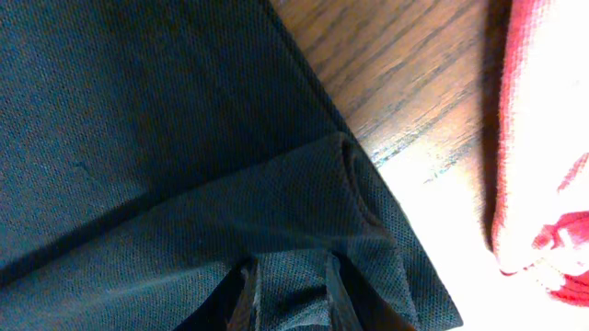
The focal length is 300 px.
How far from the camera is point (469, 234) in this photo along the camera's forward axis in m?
0.10

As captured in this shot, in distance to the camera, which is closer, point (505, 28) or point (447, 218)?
point (505, 28)

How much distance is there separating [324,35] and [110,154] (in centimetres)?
6.6

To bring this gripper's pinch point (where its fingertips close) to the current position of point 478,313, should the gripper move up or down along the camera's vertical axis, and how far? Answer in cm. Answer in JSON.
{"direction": "down", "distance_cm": 2.1}

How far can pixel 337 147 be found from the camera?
0.08 meters

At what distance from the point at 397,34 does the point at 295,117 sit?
0.03 metres

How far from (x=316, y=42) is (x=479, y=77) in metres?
0.04

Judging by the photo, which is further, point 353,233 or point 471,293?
point 471,293

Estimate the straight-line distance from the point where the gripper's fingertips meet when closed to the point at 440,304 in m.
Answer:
0.05

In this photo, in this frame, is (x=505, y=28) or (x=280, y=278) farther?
(x=280, y=278)

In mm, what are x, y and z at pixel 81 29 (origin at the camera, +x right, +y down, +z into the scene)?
(-50, -32, 71)

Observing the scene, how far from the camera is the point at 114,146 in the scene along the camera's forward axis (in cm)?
8.2

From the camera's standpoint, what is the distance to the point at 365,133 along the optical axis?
82mm

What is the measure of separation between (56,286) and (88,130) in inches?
2.11

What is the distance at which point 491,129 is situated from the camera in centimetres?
8.1

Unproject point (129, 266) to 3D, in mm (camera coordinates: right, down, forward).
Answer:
(-49, 31, 89)

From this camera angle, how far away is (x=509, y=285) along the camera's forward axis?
0.342 ft

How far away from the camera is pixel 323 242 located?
0.09 m

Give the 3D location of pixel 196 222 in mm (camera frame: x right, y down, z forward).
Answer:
(-27, 16, 85)

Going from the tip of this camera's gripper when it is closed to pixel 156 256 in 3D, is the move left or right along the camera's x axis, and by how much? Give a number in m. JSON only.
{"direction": "left", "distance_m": 0.039}

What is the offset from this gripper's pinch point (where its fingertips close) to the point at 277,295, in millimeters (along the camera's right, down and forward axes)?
(-4, 8, 2)

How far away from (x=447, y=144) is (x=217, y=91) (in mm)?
64

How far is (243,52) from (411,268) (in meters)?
0.08

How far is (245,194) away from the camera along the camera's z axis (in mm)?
82

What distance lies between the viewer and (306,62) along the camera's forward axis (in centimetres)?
7.4
